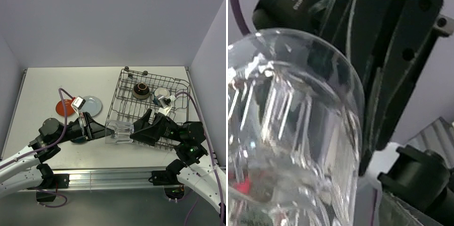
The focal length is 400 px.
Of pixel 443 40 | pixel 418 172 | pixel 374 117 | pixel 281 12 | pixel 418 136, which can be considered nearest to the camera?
pixel 374 117

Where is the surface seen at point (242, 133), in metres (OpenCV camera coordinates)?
(-0.034, 0.007, 0.133)

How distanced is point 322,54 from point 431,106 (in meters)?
0.701

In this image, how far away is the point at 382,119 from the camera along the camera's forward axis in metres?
0.224

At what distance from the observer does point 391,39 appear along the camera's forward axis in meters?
0.235

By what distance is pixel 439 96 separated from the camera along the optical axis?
2.777ft

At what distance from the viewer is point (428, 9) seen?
0.797 ft

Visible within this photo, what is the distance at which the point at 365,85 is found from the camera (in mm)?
225

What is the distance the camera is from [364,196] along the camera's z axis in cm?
86.6

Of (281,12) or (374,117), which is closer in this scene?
(374,117)

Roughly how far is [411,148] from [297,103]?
42.6 cm

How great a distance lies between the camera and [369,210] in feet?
2.665

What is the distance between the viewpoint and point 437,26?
253 millimetres

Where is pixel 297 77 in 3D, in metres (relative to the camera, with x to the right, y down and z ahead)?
(-0.018, -0.014, 0.158)

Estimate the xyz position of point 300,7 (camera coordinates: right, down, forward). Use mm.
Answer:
(-33, -82, 319)

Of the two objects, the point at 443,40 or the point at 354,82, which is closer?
the point at 354,82

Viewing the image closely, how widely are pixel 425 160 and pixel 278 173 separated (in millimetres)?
438

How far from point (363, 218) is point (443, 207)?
279mm

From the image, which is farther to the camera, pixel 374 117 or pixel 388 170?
pixel 388 170

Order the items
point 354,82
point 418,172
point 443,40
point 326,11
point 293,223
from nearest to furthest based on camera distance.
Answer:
point 293,223, point 354,82, point 326,11, point 418,172, point 443,40

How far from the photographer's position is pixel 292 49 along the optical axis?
0.174 meters

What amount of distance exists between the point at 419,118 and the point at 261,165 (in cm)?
76.5
